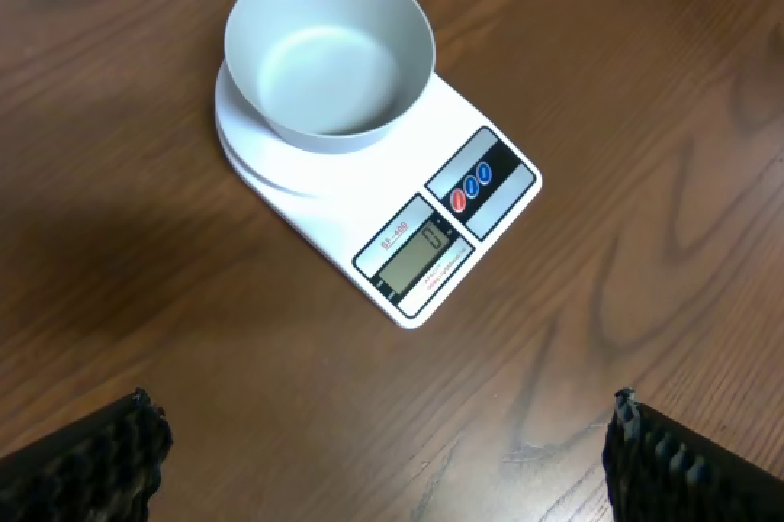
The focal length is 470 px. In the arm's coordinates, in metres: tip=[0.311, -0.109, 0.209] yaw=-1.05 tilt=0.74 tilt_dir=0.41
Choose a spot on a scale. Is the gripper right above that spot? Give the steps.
Scale: pixel (439, 218)
Where the gripper would land: (352, 406)
Error right in the image ~ 0.053 m
Error up in the image ~ 0.124 m
Image right, in the arm's axes = (cos(yaw), sin(yaw)) = (cos(-1.05), sin(-1.05)) = (0.498, -0.867)
Image up, in the arm's axes = (-sin(yaw), cos(yaw)) = (0.867, 0.498)
Move = error right * image right + error up * image up = 0.053 * (0.498, -0.867) + 0.124 * (0.867, 0.498) = (0.134, 0.016) m
New position = tip + move = (0.311, -0.109) + (0.134, 0.016) = (0.445, -0.093) m
Length of the move = sqrt(0.134**2 + 0.016**2) = 0.135 m
Lined up (within 0.02 m)? 0.135 >= 0.02, so no
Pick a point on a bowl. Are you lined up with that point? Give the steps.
Bowl: pixel (331, 65)
Where the gripper would land: (352, 406)
Error right in the image ~ -0.024 m
Error up in the image ~ 0.220 m
Image right, in the arm's axes = (cos(yaw), sin(yaw)) = (cos(-1.05), sin(-1.05)) = (0.498, -0.867)
Image up, in the arm's axes = (-sin(yaw), cos(yaw)) = (0.867, 0.498)
Move = error right * image right + error up * image up = -0.024 * (0.498, -0.867) + 0.220 * (0.867, 0.498) = (0.179, 0.130) m
New position = tip + move = (0.311, -0.109) + (0.179, 0.130) = (0.490, 0.021) m
Length of the move = sqrt(0.179**2 + 0.130**2) = 0.221 m
Lined up (within 0.02 m)? 0.221 >= 0.02, so no
